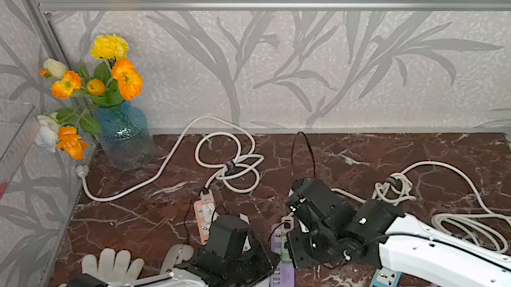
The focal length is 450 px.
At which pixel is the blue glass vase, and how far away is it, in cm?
(127, 143), 108.5 cm
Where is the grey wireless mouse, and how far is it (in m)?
(176, 252), 0.975 m
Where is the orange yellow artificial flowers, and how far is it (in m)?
(111, 78), 0.808 m
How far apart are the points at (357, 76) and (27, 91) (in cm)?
76.2
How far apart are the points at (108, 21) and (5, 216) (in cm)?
47.1
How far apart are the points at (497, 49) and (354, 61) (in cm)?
34.5
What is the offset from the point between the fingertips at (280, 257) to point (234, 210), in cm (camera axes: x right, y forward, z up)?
-11.3, 14.8, 8.4
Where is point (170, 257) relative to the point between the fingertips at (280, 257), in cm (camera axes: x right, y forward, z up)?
-23.7, 3.9, -0.8
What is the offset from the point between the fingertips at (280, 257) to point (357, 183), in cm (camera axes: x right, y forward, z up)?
18.8, 19.3, 14.7
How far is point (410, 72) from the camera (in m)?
1.14
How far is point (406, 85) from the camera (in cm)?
117.0
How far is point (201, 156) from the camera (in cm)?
112.3
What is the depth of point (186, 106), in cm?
121.1
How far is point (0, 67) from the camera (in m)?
0.89
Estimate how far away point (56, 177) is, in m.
1.09
